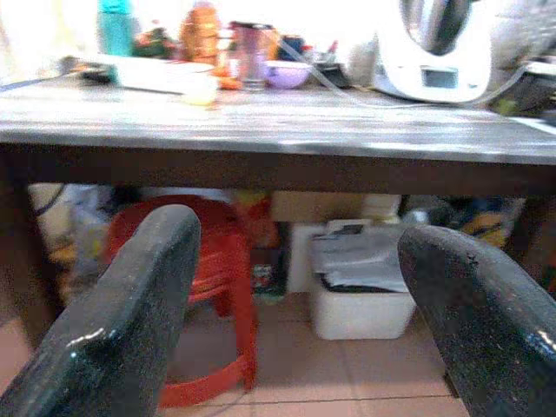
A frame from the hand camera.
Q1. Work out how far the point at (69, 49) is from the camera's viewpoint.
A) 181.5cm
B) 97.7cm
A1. B

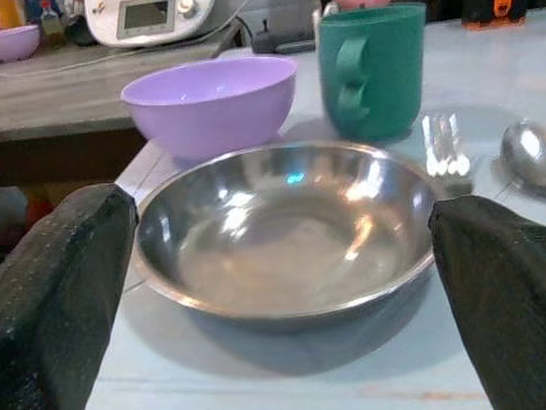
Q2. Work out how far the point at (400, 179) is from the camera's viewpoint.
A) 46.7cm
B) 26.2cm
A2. B

